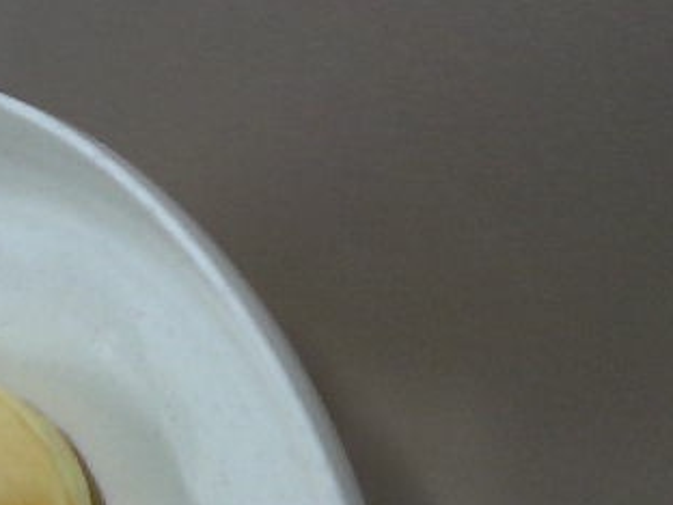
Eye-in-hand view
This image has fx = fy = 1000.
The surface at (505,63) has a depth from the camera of 23.2cm.
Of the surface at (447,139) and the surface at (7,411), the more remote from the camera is the surface at (447,139).
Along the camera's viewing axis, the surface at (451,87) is 23.7cm out.
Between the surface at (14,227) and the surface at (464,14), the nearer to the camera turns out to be the surface at (14,227).
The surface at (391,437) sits 25.2cm from the camera.
